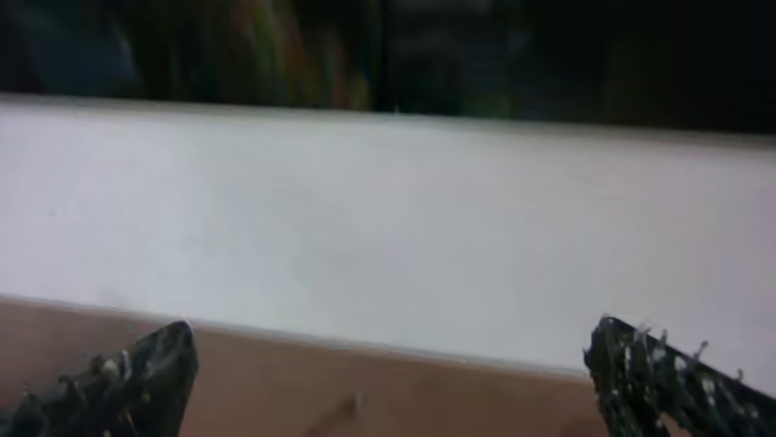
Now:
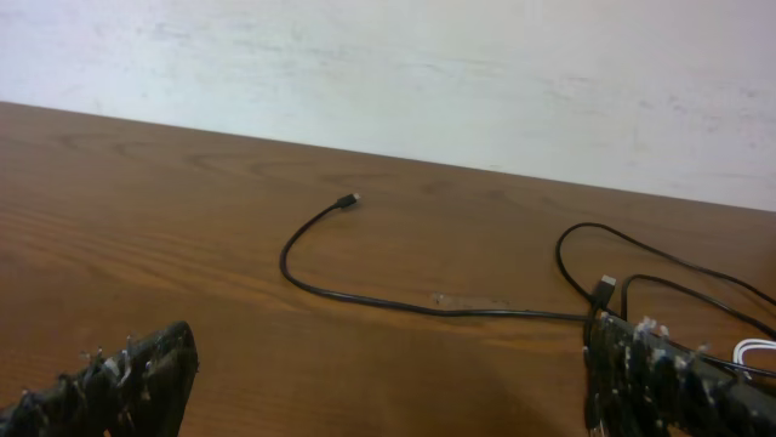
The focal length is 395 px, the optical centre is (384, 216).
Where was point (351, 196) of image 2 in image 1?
[355, 400]
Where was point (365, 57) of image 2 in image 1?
[369, 267]
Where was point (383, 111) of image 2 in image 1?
[385, 311]
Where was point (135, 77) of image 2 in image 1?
[168, 282]
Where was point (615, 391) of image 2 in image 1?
on the gripper
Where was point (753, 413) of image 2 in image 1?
on the gripper
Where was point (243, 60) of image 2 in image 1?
[264, 269]
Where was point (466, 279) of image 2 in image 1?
out of view
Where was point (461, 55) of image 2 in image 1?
[451, 264]
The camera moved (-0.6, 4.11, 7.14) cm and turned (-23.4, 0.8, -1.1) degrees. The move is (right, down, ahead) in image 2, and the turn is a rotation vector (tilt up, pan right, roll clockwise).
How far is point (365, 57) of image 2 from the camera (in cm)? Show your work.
In image 1: (369, 267)
Lens distortion: small
Without the rotation = (369, 267) rotated by (23.4, -0.8, 1.1) degrees = (363, 102)
Shift in y = 102 - 57 = 45 px
Pixels from centre = 102 - 216 = -114 px
Depth = (focal length * move down - pixels from centre * move ahead) / shift = (395 * 4.11 - (-114) * 7.14) / 45 = (1623.45 - (-813.96)) / 45 = 2437.41 / 45 = 54.2 cm
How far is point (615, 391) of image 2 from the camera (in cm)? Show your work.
In image 1: it moves with the camera, so can't triangulate
Estimated depth: about 8.5 cm
